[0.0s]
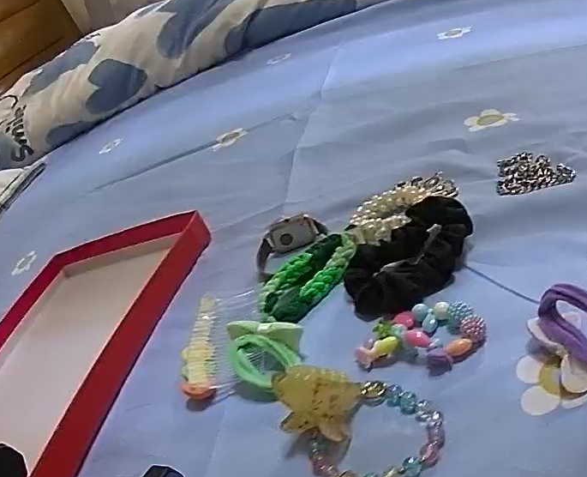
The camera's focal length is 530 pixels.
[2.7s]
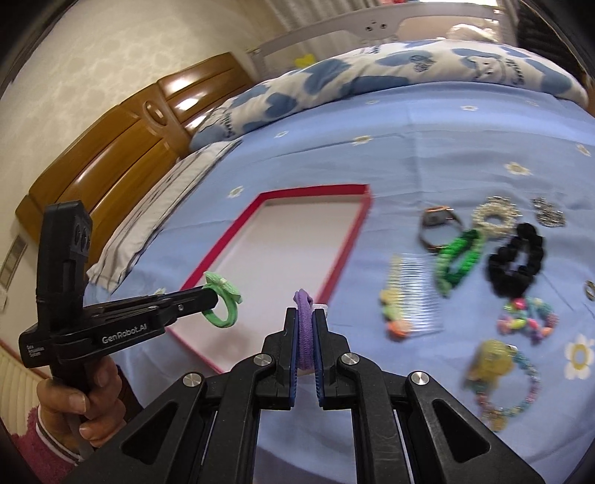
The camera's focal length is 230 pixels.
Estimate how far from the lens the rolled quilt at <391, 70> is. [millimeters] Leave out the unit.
572
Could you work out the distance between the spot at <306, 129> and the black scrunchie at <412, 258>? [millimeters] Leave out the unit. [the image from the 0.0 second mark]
296
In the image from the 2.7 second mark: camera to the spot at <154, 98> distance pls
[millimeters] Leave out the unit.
841
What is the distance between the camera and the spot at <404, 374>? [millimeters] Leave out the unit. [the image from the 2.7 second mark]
152
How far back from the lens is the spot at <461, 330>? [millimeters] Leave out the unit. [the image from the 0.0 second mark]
246
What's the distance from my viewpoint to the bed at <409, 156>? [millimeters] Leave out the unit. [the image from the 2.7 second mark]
341
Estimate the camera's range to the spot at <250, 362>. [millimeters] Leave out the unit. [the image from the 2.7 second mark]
69
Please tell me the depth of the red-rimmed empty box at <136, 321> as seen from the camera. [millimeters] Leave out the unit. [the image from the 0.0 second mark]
363
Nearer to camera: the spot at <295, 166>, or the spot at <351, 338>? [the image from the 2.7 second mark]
spot at <351, 338>
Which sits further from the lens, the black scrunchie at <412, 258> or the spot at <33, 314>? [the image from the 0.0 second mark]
spot at <33, 314>
